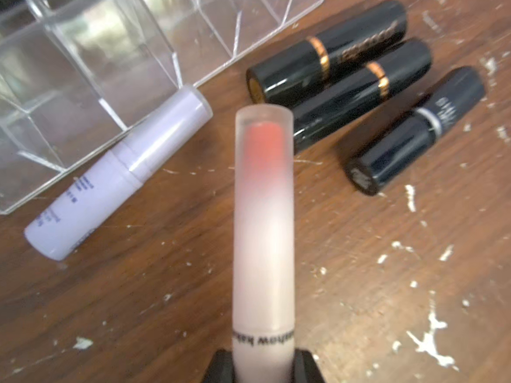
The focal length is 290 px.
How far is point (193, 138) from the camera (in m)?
0.14
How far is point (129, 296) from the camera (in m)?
0.12
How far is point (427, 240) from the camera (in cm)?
15.0
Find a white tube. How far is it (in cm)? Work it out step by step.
Location: (120, 172)
Endpoints: (103, 155), (136, 190)
Span in pixels = √((136 − 103)² + (190 − 155)²) = 48 px
Actual span ≈ 1.8 cm
Distance from the camera = focal length × actual span ÷ span in pixels = 290 × 1.8 ÷ 48 = 10.9 cm
